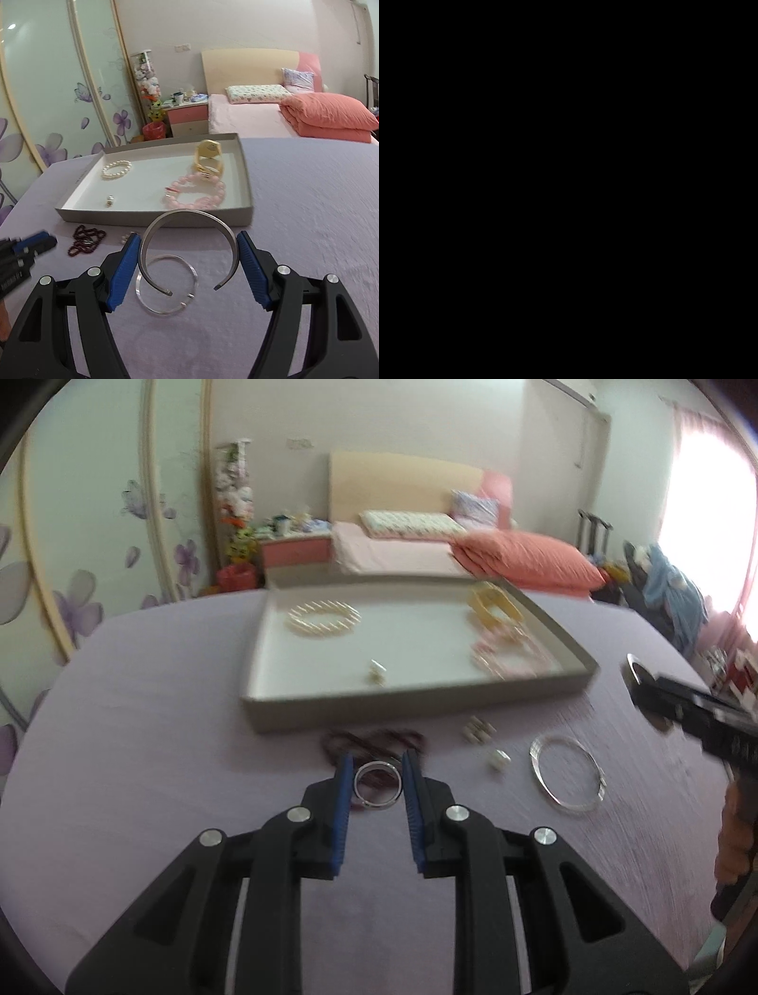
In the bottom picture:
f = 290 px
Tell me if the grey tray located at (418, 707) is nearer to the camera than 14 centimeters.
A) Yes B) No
B) No
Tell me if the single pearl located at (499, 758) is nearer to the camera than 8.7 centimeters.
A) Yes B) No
B) No
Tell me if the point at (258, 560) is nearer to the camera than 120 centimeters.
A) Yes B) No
B) No
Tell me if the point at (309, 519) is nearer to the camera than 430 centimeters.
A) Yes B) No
A) Yes
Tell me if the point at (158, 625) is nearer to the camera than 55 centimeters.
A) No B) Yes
B) Yes
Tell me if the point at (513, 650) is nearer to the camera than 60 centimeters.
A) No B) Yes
B) Yes
